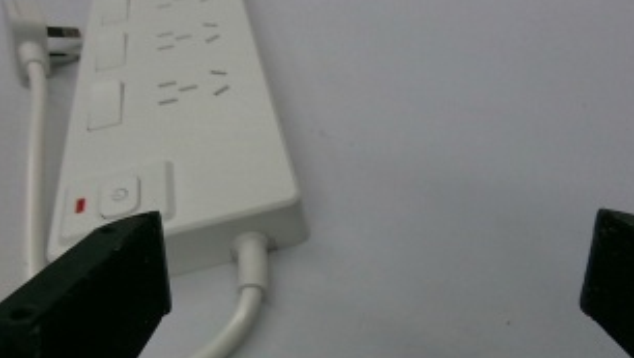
- Give the range difference of pixel 69,77 relative to pixel 558,212. Give it in mm.
- 90 mm
- Between pixel 121,90 and pixel 237,9, how far is it (mm)?
- 78 mm
- Which sits further from the lens, pixel 618,44 or pixel 278,232?
- pixel 618,44
- Which sits further from the lens, pixel 237,9 or pixel 121,90?
- pixel 237,9
- Find the depth of pixel 448,110. Give it in mm.
- 212 mm
- I want to know how far pixel 618,44 is from pixel 278,232. Give it in mm.
- 211 mm
